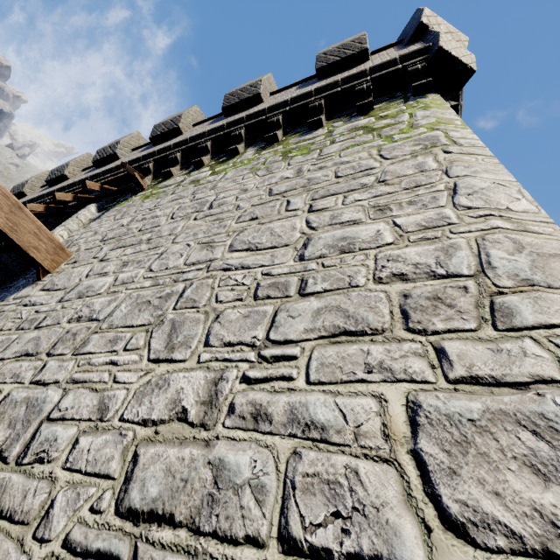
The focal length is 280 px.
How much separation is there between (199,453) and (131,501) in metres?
0.41

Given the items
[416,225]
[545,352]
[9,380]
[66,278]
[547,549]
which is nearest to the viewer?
[547,549]

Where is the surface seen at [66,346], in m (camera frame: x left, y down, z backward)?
(2.23, 0.69, -2.93)

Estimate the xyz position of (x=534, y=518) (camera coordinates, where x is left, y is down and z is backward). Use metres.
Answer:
(-0.90, 0.84, -0.99)

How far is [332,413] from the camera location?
4.91 feet

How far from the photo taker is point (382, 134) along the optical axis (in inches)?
169

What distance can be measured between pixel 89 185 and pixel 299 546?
8394 mm

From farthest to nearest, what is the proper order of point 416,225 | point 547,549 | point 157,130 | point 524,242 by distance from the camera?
point 157,130 → point 416,225 → point 524,242 → point 547,549

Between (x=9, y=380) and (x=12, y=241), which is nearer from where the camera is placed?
(x=9, y=380)

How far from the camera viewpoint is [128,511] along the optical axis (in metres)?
1.49

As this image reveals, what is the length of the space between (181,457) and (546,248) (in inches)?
106

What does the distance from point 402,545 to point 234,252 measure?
267 centimetres

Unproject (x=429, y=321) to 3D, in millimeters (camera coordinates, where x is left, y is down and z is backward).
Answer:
(-905, 252, -1698)

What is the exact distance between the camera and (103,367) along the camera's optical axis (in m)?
2.45

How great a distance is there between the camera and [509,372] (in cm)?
135

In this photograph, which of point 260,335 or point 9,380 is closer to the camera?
point 260,335

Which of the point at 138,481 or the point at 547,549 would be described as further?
the point at 138,481

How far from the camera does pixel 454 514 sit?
3.50ft

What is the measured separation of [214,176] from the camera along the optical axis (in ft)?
19.3

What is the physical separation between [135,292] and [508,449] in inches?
135

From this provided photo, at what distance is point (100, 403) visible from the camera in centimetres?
215

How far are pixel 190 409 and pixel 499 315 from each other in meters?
1.95

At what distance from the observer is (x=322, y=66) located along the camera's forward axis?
7.39 metres
